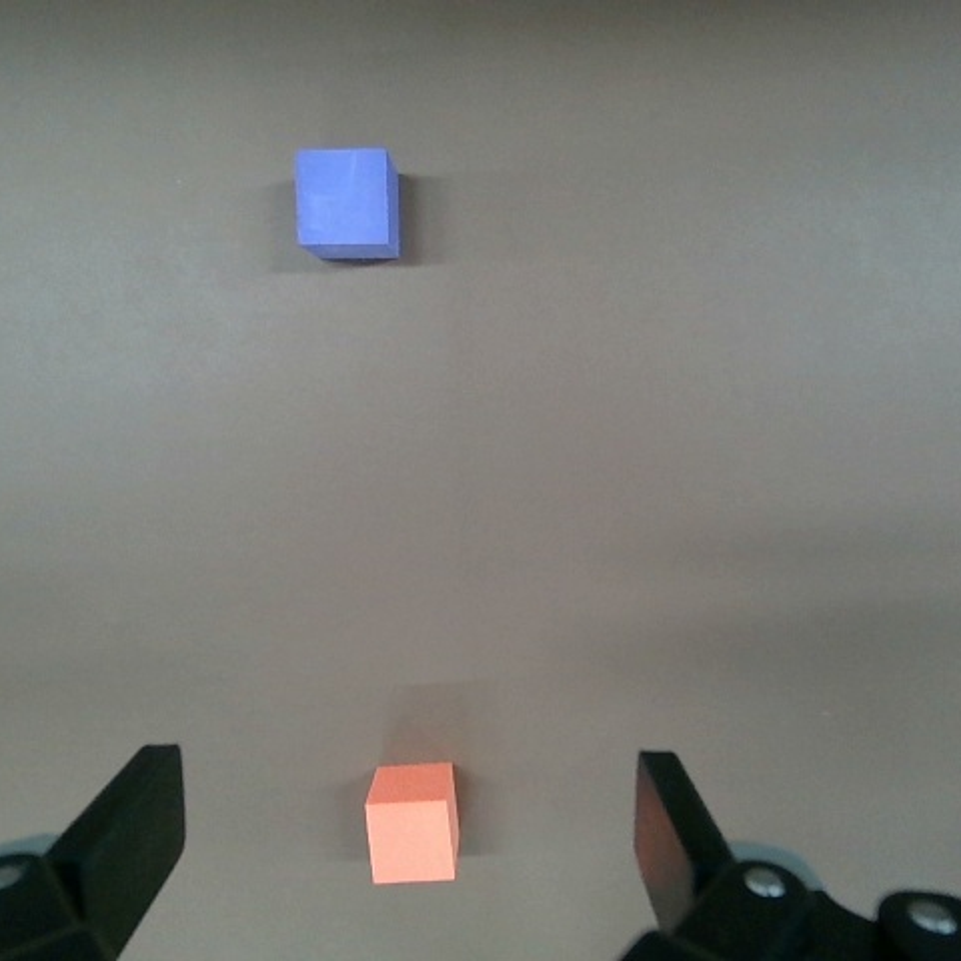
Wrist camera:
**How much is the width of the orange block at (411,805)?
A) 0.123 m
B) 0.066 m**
B

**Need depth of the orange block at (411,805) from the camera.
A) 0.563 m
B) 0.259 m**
A

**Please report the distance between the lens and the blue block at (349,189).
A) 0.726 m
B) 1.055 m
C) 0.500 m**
C

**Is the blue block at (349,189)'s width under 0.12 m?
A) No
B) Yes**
B

